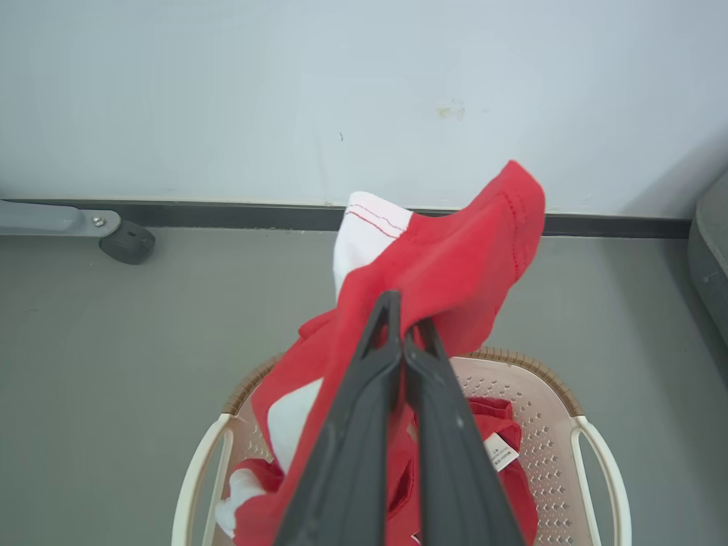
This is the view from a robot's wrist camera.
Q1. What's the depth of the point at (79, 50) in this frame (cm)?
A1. About 38.3 cm.

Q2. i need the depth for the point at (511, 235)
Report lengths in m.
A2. About 0.116 m.

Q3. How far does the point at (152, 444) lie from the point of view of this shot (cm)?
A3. About 41.9 cm.

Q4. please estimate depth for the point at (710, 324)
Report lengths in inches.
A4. About 19.8 in.

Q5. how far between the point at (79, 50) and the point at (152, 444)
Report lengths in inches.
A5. About 16.5 in.

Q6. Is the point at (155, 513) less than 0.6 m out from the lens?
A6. Yep.

